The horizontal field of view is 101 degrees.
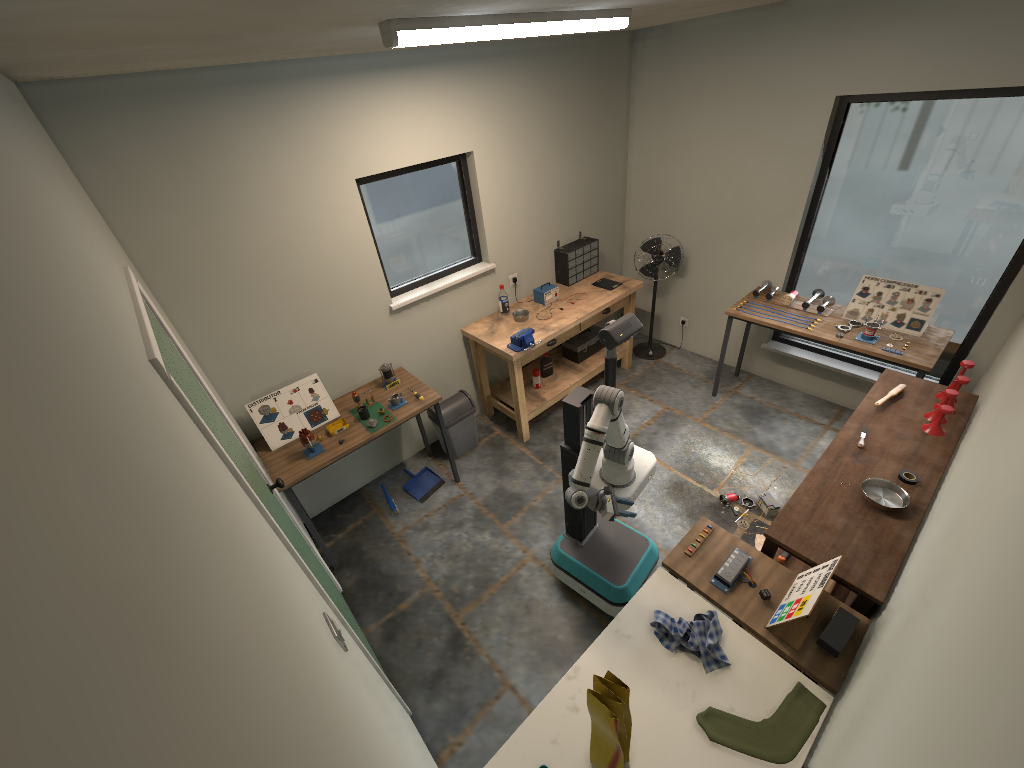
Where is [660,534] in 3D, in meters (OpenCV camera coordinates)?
(0.933, 0.946, 2.663)

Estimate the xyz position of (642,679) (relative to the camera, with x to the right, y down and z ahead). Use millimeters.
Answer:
(423, 959, 1375)

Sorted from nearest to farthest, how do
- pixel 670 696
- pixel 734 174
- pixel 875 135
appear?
pixel 670 696 < pixel 734 174 < pixel 875 135

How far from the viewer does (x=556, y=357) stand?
398.0 cm

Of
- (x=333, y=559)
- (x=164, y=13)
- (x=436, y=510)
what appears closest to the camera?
(x=164, y=13)

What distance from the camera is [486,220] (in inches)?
121.13

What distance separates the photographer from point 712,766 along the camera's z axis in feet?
3.90

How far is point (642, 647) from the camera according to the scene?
1450mm

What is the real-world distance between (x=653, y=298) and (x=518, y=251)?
56.04 inches

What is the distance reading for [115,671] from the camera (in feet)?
0.70

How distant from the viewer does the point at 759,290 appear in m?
3.27

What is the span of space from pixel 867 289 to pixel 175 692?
372.9 centimetres

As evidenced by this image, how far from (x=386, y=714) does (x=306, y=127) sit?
252.5 centimetres

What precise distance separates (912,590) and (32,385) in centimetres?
176.6

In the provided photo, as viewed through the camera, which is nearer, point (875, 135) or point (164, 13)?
point (164, 13)

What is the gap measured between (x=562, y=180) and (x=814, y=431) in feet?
9.03

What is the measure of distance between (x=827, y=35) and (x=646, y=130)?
1.29m

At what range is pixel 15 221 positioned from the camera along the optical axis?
1.686ft

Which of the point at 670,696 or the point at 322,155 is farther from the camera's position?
the point at 322,155

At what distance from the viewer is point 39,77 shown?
1.48 meters

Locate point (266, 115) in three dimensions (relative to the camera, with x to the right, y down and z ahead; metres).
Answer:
(-1.174, -1.284, 2.028)

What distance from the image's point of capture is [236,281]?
2.21m

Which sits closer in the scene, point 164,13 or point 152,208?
point 164,13
